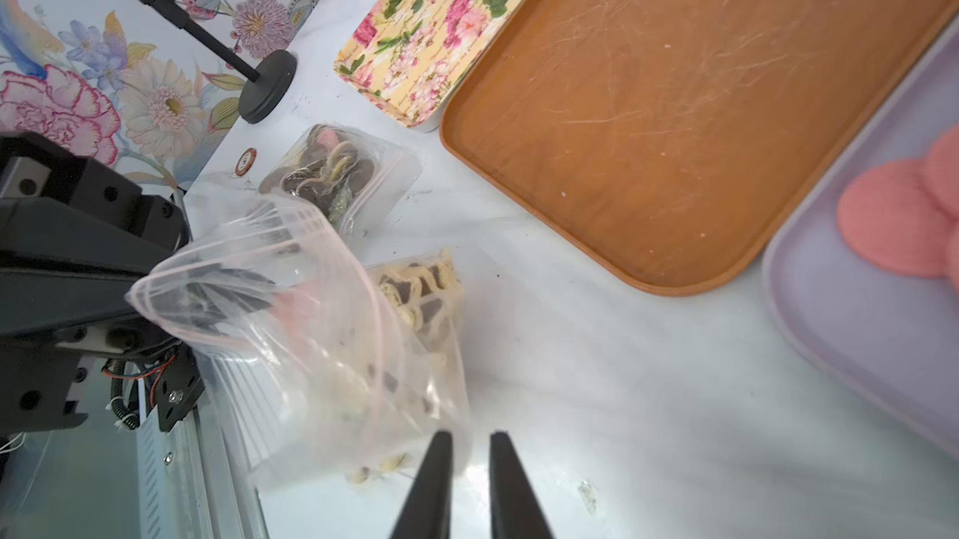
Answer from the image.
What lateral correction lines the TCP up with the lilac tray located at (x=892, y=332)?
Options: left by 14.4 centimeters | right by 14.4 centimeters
right by 14.4 centimeters
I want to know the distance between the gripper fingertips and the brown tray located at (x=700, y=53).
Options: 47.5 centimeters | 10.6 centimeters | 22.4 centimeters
22.4 centimeters
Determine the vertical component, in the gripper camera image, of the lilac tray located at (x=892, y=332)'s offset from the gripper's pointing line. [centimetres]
up by 0.4 centimeters
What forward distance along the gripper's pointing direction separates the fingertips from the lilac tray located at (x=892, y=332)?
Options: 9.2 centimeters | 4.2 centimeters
4.2 centimeters
